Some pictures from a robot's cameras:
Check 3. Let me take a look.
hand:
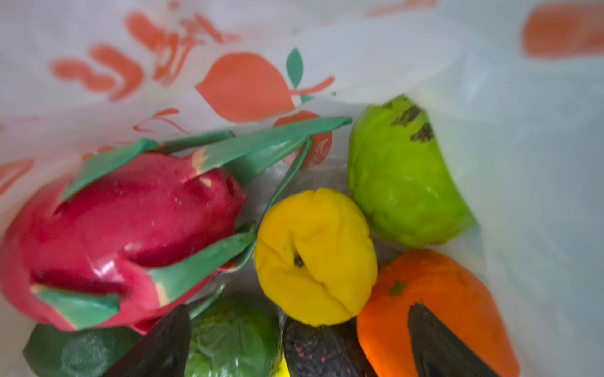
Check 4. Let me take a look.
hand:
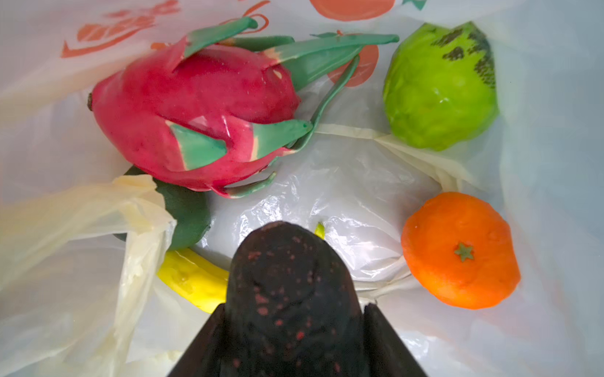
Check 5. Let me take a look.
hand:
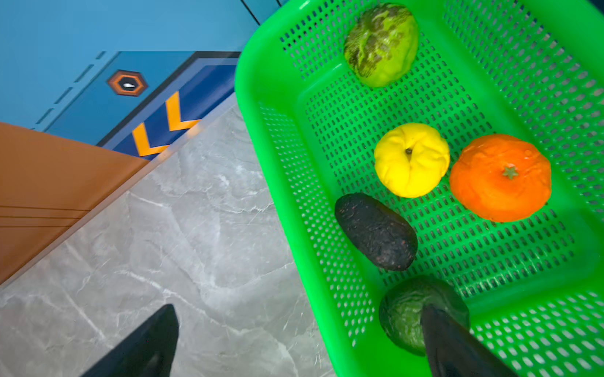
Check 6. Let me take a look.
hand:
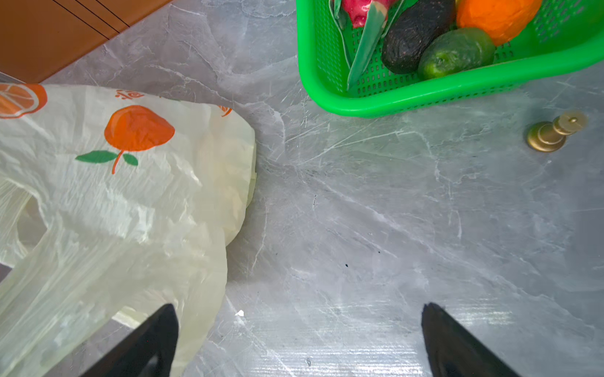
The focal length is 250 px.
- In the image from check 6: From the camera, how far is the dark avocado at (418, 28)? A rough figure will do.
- Looks like 25 centimeters.
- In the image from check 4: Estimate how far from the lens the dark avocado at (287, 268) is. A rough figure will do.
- The depth is 8 centimeters.
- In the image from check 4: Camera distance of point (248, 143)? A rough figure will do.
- Point (248, 143) sits about 14 centimeters away.
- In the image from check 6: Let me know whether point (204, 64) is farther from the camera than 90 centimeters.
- No.
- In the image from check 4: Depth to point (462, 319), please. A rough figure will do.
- 22 centimeters from the camera.
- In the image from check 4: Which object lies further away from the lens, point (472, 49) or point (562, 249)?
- Point (562, 249) is deeper.
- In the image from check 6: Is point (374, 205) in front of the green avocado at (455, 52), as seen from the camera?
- No.
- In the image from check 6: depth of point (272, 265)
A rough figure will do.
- Its depth is about 33 centimeters.
